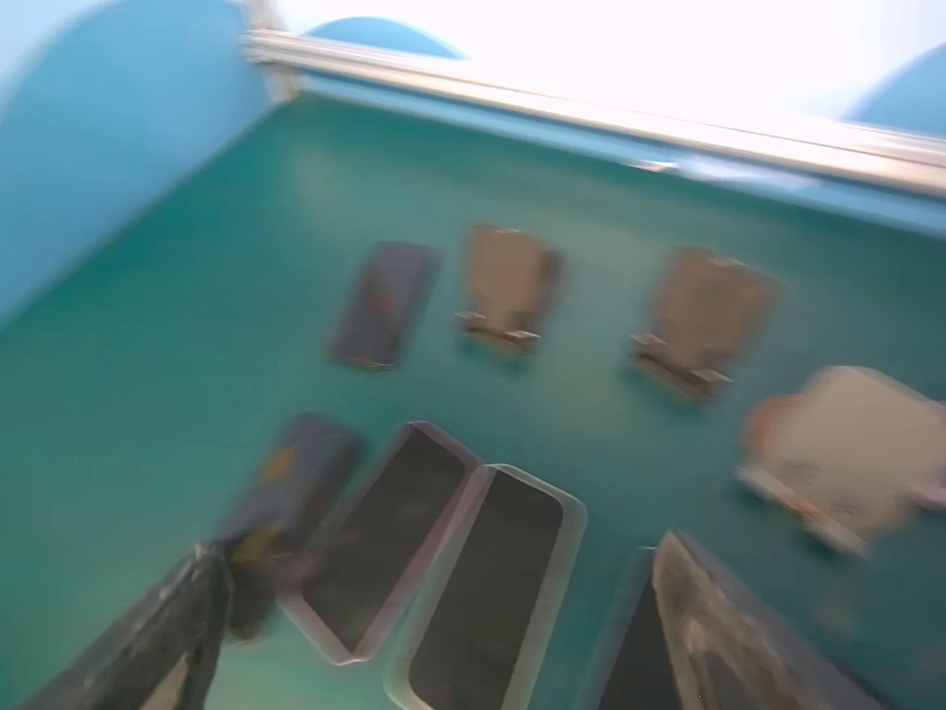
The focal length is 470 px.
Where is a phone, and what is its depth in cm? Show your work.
Position in the image: (353, 585)
Edges: (338, 510), (424, 573)
Size in pixels = √((424 - 338)² + (573 - 510)²) = 107 px
Real size ≈ 8.0 cm
Depth = focal length · real size / size in pixels = 470 · 8.0 / 107 = 35.1 cm
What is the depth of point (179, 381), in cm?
47.1
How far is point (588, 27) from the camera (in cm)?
50.0
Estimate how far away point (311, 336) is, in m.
0.487
